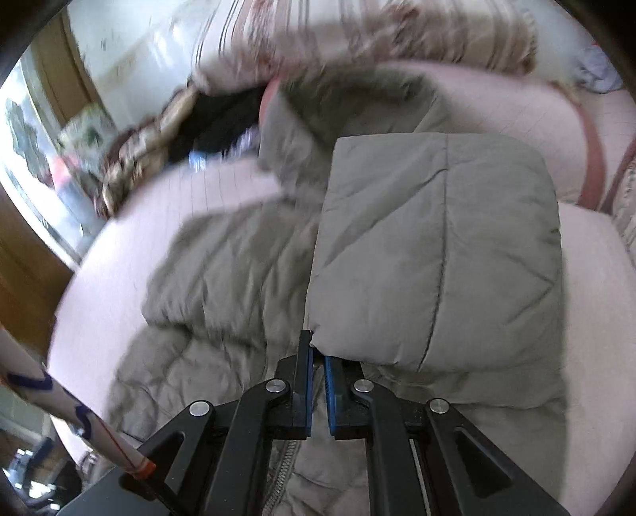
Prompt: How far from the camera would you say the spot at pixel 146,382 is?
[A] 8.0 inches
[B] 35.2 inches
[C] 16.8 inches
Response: A

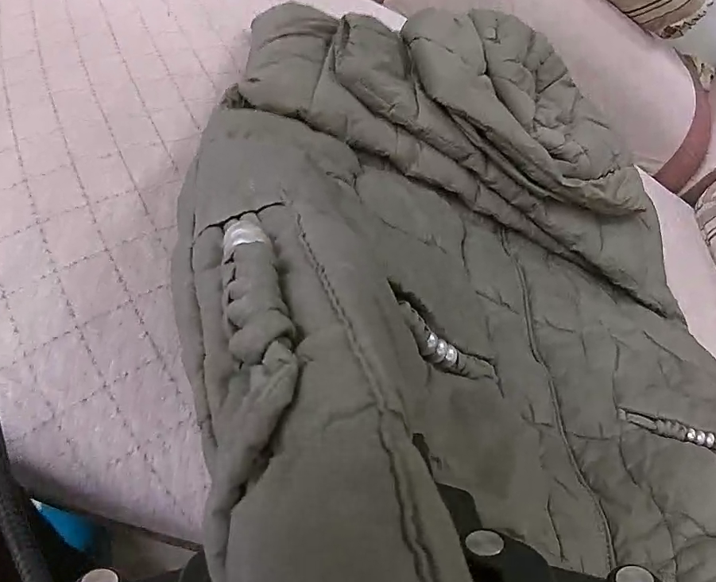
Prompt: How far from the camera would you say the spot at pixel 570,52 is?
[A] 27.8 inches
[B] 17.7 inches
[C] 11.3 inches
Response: A

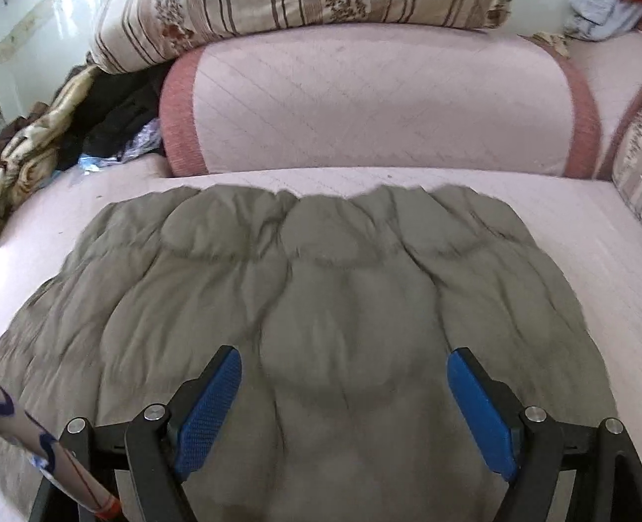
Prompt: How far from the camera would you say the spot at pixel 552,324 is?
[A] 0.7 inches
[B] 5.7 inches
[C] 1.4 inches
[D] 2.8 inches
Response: B

